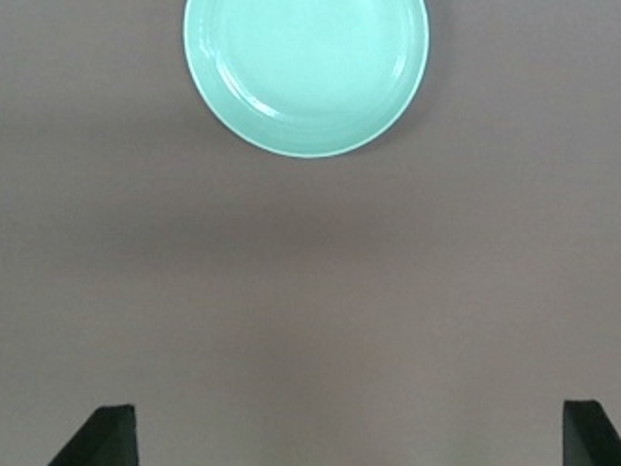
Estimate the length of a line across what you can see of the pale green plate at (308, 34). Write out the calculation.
Real span ~ 19.8 cm
Edge pixels: (183, 34), (427, 34)
Span in the image = 427 - 183 = 244 px
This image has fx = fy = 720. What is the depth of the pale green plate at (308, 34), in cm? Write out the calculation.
Distance = focal length * real span / span in the image = 720 * 19.8 / 244 = 58.4 cm
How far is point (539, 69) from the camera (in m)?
0.604
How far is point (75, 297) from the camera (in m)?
0.666
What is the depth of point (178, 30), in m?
0.609
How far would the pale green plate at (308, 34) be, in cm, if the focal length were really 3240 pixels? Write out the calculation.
Distance = focal length * real span / span in the image = 3240 * 19.8 / 244 = 262.9 cm
